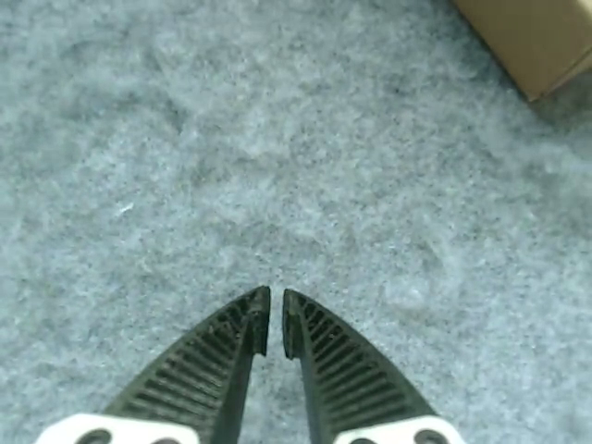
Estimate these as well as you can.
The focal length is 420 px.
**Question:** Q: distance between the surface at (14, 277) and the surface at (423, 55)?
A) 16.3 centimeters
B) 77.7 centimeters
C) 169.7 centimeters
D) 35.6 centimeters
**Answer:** A) 16.3 centimeters

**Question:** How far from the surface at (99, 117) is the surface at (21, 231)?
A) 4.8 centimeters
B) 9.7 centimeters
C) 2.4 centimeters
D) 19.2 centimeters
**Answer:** A) 4.8 centimeters

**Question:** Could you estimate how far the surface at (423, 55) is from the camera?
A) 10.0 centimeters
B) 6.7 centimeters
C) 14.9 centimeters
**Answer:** C) 14.9 centimeters

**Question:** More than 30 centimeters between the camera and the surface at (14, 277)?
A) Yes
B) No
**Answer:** B) No

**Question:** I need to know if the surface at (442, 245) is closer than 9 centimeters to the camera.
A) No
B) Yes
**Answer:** A) No

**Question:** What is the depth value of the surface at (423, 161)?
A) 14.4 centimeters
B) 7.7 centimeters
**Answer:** A) 14.4 centimeters

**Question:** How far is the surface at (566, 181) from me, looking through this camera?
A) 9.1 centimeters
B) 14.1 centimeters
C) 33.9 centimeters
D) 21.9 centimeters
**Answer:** B) 14.1 centimeters

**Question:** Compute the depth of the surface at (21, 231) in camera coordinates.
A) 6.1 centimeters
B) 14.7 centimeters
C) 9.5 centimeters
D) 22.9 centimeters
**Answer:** B) 14.7 centimeters

